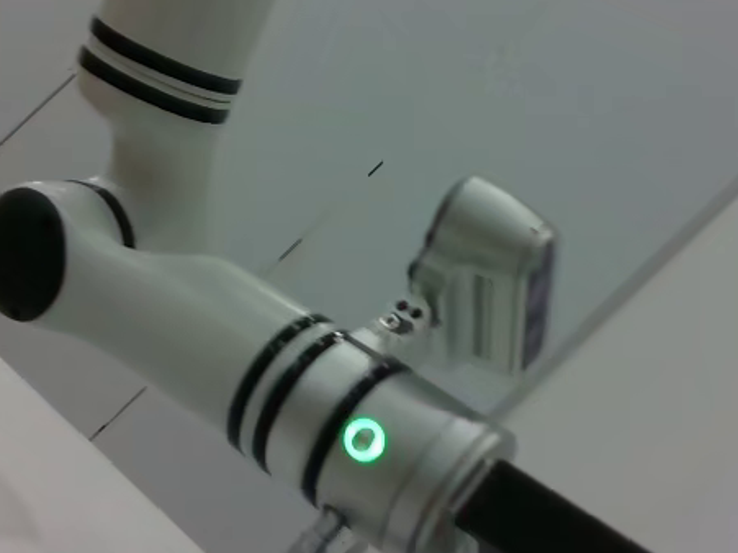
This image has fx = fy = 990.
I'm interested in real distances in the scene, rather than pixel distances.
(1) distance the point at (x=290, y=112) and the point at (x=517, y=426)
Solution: 18.4 in.
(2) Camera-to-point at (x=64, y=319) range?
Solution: 14.1 in.
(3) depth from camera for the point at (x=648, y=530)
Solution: 35.0 in.
